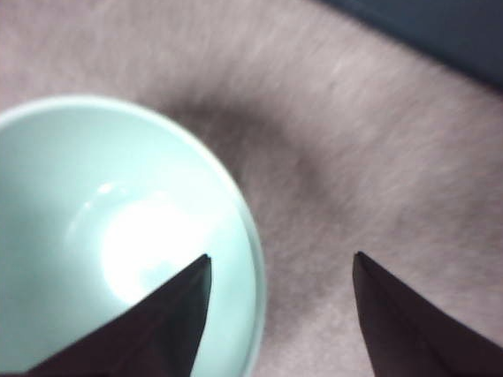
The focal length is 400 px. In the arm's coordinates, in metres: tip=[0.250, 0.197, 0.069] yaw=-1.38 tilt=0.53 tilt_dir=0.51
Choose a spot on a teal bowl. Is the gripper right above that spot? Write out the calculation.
Teal bowl: pixel (111, 198)
Where the gripper would land: (302, 255)
Gap right in the picture ~ -0.080 m
Gap up in the picture ~ 0.023 m
Picture right, in the arm's axes = (cos(yaw), sin(yaw)) = (cos(-1.38), sin(-1.38)) = (0.190, -0.982)
Picture up, in the arm's axes = (-sin(yaw), cos(yaw)) = (0.982, 0.190)
Move = gap right * picture right + gap up * picture up = -0.080 * (0.190, -0.982) + 0.023 * (0.982, 0.190) = (0.007, 0.083) m
New position = tip + move = (0.250, 0.197) + (0.007, 0.083) = (0.257, 0.280) m
Length of the move = sqrt(0.007**2 + 0.083**2) = 0.083 m
Lined up (within 0.02 m)? 0.083 >= 0.02, so no
